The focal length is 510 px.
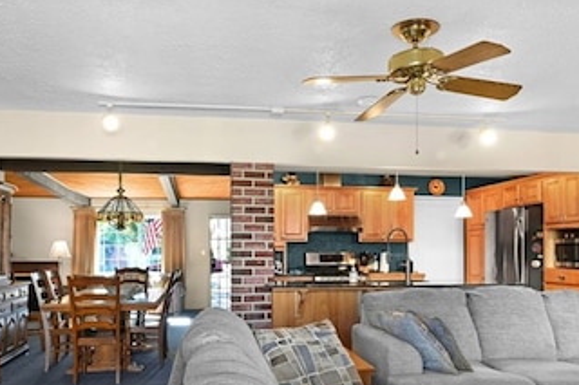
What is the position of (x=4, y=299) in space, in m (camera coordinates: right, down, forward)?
(-2.95, 1.12, 5.14)

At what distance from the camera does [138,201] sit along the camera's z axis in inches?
386

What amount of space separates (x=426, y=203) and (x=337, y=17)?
582 cm

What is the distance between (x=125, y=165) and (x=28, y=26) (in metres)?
3.23

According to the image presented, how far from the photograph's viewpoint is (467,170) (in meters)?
5.30

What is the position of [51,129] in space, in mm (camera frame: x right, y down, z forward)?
(-2056, -527, 4461)

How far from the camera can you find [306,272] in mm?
7330

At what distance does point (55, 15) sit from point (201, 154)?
2.12 meters

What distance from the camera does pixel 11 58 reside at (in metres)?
3.21

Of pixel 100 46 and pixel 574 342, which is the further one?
pixel 574 342

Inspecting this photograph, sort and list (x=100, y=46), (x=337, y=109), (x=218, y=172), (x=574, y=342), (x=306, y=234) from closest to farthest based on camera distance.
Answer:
(x=100, y=46), (x=574, y=342), (x=337, y=109), (x=218, y=172), (x=306, y=234)

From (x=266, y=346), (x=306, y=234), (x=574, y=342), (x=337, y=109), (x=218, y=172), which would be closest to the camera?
(x=266, y=346)

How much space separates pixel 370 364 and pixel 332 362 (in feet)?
2.85

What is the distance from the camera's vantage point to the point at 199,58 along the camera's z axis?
3.27 m

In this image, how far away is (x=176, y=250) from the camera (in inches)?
377

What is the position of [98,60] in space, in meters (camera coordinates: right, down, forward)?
(-1.19, -0.80, 3.26)

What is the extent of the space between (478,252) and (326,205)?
2433mm

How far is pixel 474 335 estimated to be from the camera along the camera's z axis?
11.9 feet

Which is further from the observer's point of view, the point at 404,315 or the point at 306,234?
the point at 306,234

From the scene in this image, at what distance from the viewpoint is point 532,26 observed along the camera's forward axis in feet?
9.27

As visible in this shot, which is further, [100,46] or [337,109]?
[337,109]

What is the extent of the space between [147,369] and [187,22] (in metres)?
3.70

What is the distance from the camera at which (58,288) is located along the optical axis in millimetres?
6011
